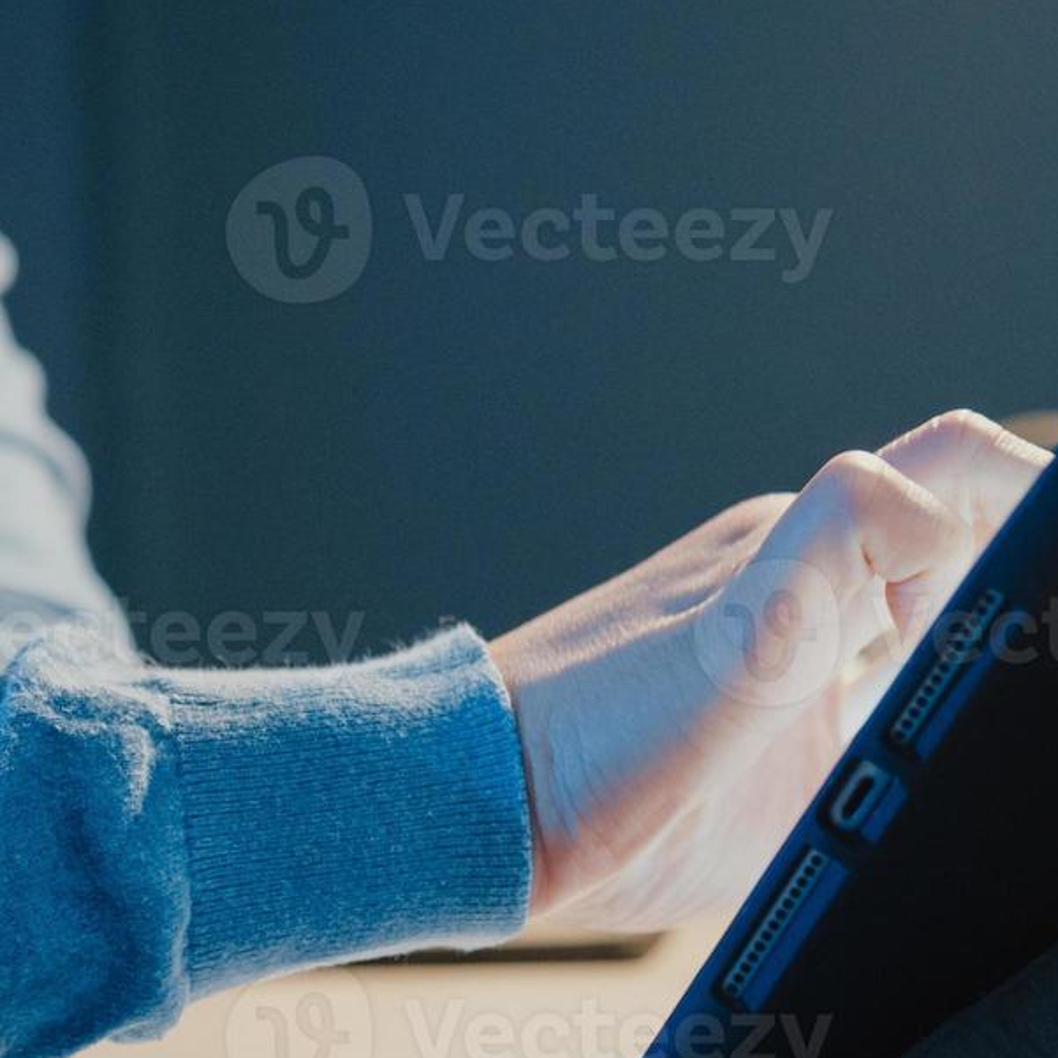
What depth would a depth sensor at the camera report for the sweater cuff?
20.5 in

